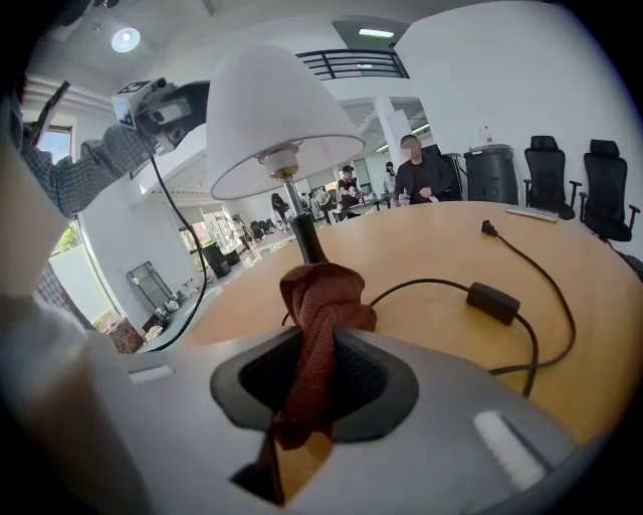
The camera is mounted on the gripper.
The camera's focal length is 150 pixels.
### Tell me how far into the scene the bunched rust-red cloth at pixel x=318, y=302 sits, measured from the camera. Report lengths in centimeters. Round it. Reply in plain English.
The bunched rust-red cloth at pixel x=318, y=302 sits about 11 cm away.

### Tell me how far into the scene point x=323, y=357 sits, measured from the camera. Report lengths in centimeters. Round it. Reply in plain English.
Point x=323, y=357 sits about 9 cm away.

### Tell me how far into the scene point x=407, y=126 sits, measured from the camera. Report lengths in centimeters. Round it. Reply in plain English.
Point x=407, y=126 sits about 154 cm away.

